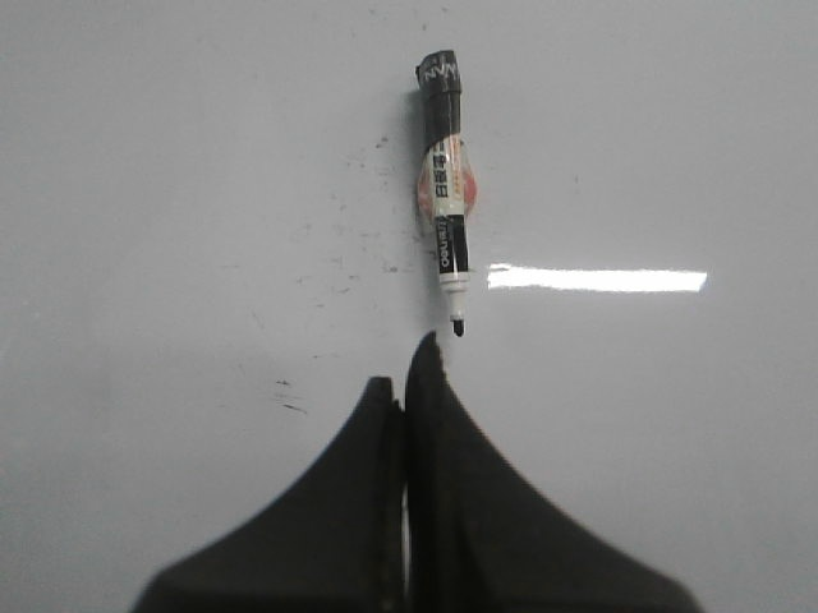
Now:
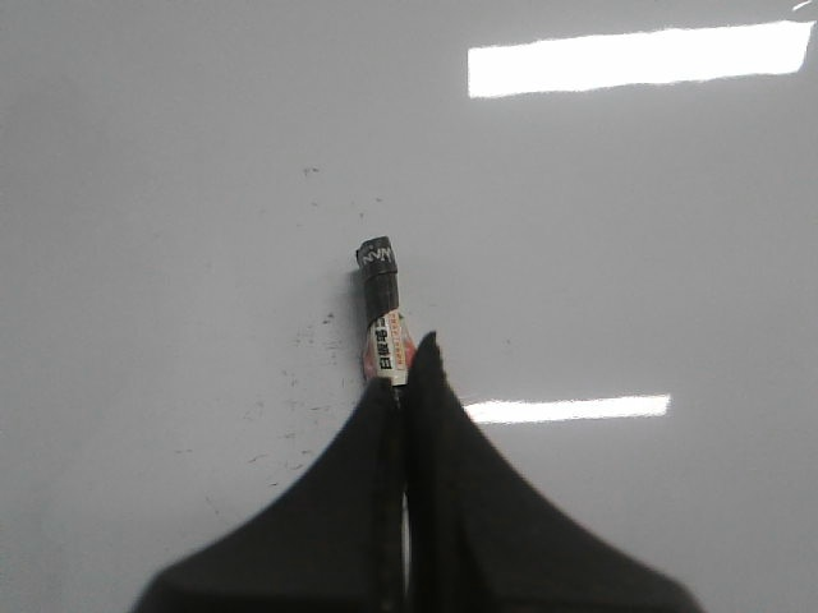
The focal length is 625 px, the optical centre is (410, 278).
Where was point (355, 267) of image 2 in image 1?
[415, 86]
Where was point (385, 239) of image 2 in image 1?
[450, 53]
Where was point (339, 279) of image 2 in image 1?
[396, 98]
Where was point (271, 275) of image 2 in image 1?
[322, 89]
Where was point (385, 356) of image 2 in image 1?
[442, 184]
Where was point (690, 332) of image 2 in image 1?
[781, 182]
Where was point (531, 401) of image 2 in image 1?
[592, 244]
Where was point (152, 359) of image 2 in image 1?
[197, 171]
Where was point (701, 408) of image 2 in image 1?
[778, 263]
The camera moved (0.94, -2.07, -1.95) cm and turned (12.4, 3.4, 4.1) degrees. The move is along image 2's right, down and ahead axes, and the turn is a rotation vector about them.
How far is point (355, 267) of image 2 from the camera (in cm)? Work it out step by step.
In image 1: (415, 86)
Lens distortion: small
Without the rotation = (415, 86) rotated by (-12.4, -3.4, -4.1) degrees = (370, 228)
Shift in y = 228 - 267 = -39 px
Pixels from centre = 228 - 278 = -50 px
Depth = (focal length * move down - pixels from centre * move ahead) / shift = (625 * (-2.07) - (-50) * (-1.95)) / (-39) = (-1293.75 - 97.5) / (-39) = -1391.25 / (-39) = 35.7 cm
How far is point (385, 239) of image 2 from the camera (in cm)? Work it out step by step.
In image 1: (450, 53)
Lens distortion: small
Without the rotation = (450, 53) rotated by (-12.4, -3.4, -4.1) degrees = (401, 196)
Shift in y = 196 - 239 = -43 px
Pixels from centre = 196 - 278 = -82 px
Depth = (focal length * move down - pixels from centre * move ahead) / shift = (625 * (-2.07) - (-82) * (-1.95)) / (-43) = (-1293.75 - 159.9) / (-43) = -1453.65 / (-43) = 33.8 cm
